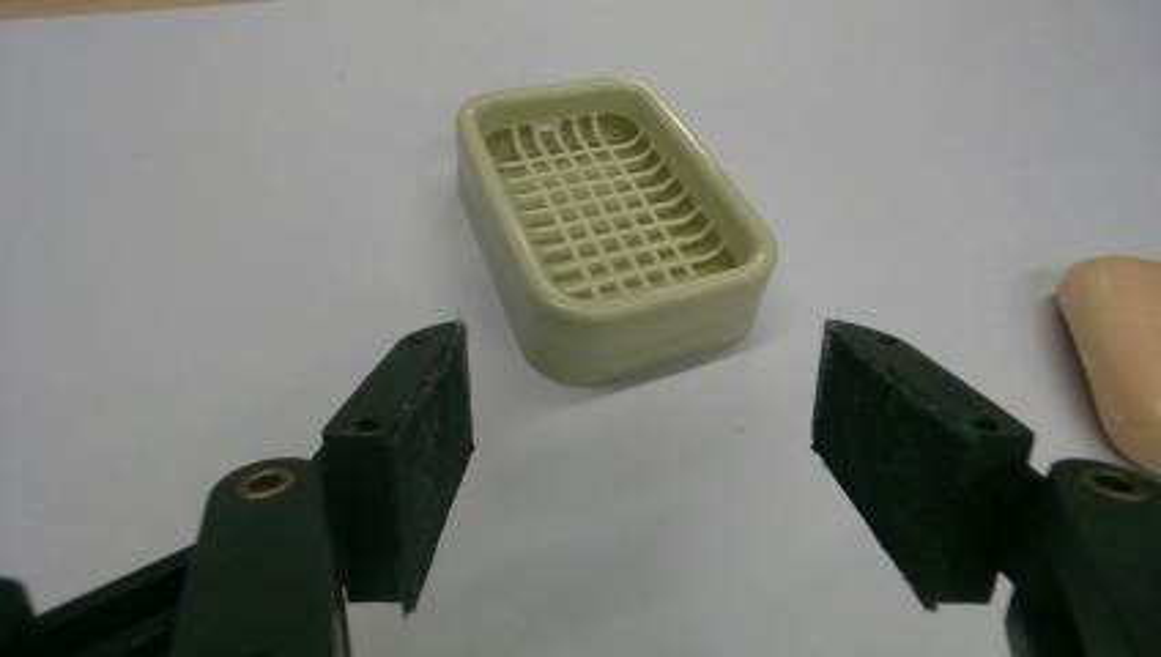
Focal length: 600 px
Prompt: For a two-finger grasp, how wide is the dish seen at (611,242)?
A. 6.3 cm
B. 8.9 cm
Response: B.

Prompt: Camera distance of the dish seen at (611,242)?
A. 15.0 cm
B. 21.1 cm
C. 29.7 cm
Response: B.

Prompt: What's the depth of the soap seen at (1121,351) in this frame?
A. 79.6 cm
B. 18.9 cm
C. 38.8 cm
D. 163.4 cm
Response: B.

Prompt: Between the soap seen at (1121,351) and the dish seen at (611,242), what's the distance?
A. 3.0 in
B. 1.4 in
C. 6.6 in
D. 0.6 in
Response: C.

